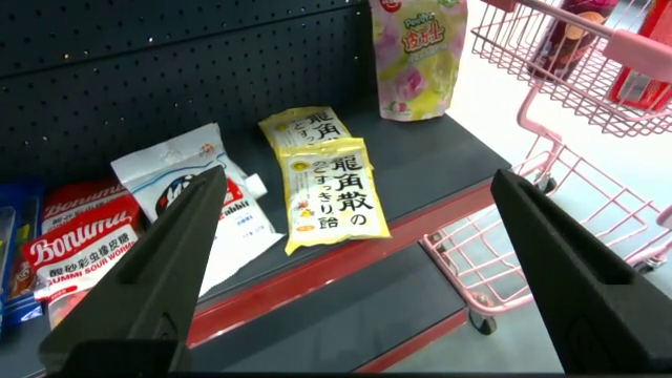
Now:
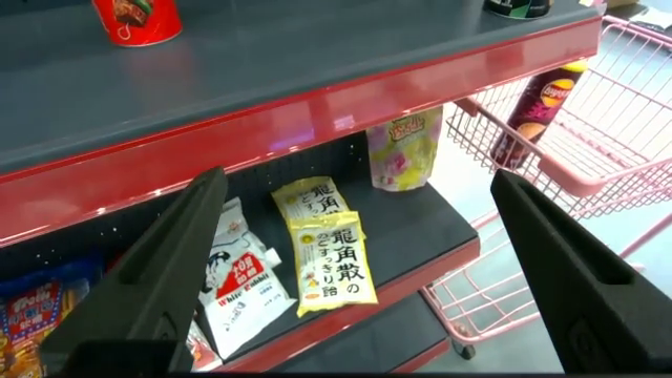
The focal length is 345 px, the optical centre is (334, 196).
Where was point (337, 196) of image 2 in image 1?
[338, 123]
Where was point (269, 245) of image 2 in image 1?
[251, 172]
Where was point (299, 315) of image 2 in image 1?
[288, 252]
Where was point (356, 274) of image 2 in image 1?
[362, 203]
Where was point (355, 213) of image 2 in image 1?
[360, 140]
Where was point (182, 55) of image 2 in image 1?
out of view
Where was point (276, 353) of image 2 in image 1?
[258, 300]
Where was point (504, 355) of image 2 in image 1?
[528, 331]
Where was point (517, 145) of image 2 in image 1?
[565, 46]
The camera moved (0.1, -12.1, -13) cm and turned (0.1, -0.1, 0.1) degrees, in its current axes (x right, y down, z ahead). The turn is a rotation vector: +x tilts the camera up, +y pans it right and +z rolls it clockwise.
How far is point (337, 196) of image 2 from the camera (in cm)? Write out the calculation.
Same point in image 1: (338, 123)
Lens distortion: small
Without the rotation = (338, 123) rotated by (-0.1, 0.1, -0.1) degrees = (338, 124)
Shift in y = 124 - 196 = -72 px
Pixels from centre = 124 - 196 = -72 px
Depth = (focal length · move down - pixels from centre · move ahead) / shift = (345 · (-12.1) - (-72) · (-13)) / (-72) = (-4174.5 - 936) / (-72) = -5110.5 / (-72) = 71.0 cm
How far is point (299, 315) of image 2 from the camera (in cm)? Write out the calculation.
Same point in image 1: (288, 252)
Lens distortion: small
Without the rotation = (288, 252) rotated by (-0.1, 0.1, -0.1) degrees = (289, 253)
Shift in y = 253 - 315 = -62 px
Pixels from centre = 253 - 196 = 57 px
Depth = (focal length · move down - pixels from centre · move ahead) / shift = (345 · (-12.1) - 57 · (-13)) / (-62) = (-4174.5 - (-741)) / (-62) = -3433.5 / (-62) = 55.4 cm
